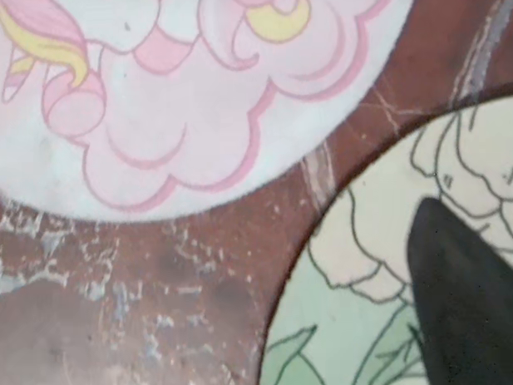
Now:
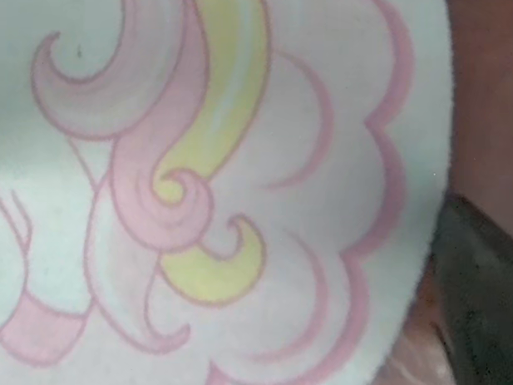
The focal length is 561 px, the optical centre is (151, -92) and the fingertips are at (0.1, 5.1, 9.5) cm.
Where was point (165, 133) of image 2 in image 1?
out of view
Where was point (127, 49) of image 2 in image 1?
out of view
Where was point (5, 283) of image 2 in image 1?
[143, 19]
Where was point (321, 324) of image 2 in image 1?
[338, 59]
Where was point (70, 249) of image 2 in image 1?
[189, 0]
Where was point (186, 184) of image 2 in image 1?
out of view
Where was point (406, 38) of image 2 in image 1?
out of view
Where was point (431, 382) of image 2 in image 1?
[396, 105]
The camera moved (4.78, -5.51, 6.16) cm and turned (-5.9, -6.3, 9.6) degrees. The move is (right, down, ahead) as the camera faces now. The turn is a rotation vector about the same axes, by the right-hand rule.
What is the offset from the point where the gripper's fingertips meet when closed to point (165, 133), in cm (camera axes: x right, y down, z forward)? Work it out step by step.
In image 1: out of view, so can't triangulate
Depth ≈ 10.3 cm
Right of the camera ≈ 0.3 cm
Down from the camera ≈ 3.9 cm
Offset = (right, down, depth) − fingertips = (0.3, 3.9, 10.3) − (0.1, 5.1, 9.5) = (0.2, -1.2, 0.8) cm
If I closed now, would that point be between the fingertips? maybe
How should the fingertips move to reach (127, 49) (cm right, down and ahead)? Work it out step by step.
In image 1: out of view, so can't triangulate
Depth ≈ 10.4 cm
Right of the camera ≈ -0.4 cm
Down from the camera ≈ 2.4 cm
Offset = (right, down, depth) − fingertips = (-0.4, 2.4, 10.4) − (0.1, 5.1, 9.5) = (-0.5, -2.7, 0.9) cm
If I closed now, would that point be between the fingertips? no
